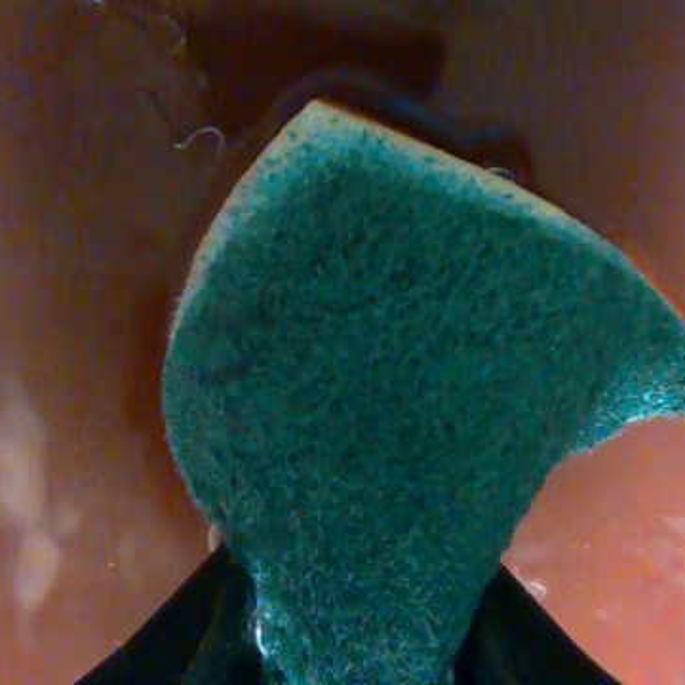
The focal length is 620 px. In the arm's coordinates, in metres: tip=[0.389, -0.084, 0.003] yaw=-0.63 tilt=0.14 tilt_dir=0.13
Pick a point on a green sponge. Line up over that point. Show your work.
Green sponge: at (406, 383)
Spot straight below the gripper: (346, 561)
Offset right in the image ≈ 0.005 m
Offset up in the image ≈ 0.038 m
Image right, in the arm's axes = (cos(yaw), sin(yaw)) = (cos(-0.63), sin(-0.63)) = (0.808, -0.589)
Image up, in the arm's axes = (-sin(yaw), cos(yaw)) = (0.589, 0.808)
Move = offset right * image right + offset up * image up = 0.005 * (0.808, -0.589) + 0.038 * (0.589, 0.808) = (0.026, 0.028) m
Target = tip + move = (0.389, -0.084) + (0.026, 0.028) = (0.415, -0.056) m
Distance to move = sqrt(0.026^2 + 0.028^2) = 0.038 m
Lined up before moving (within 0.02 m)? 0.038 >= 0.02, so no
